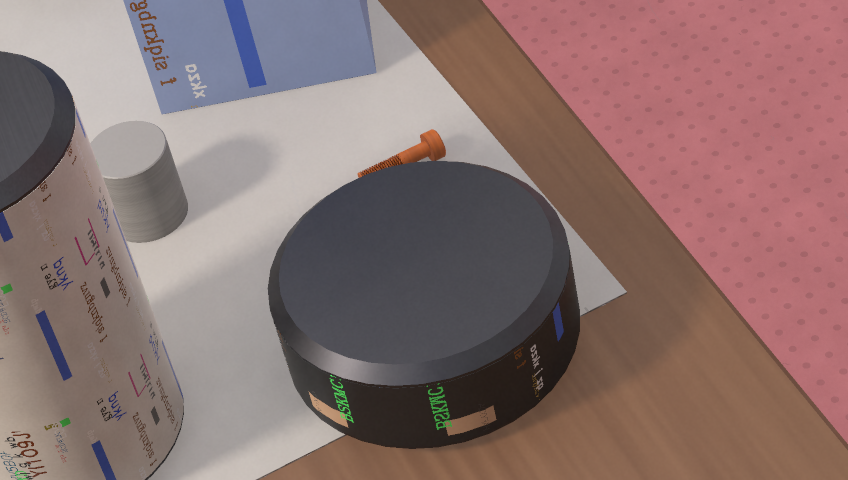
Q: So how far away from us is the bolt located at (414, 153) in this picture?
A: 68.4 cm
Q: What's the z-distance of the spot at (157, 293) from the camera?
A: 66.9 cm
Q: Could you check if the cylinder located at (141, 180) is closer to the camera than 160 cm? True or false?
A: True
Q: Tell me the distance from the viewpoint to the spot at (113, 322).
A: 57.7 cm
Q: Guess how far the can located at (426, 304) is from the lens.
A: 60.0 cm
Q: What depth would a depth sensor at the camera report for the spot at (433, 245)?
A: 61.5 cm
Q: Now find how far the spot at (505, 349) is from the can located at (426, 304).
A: 2.7 cm
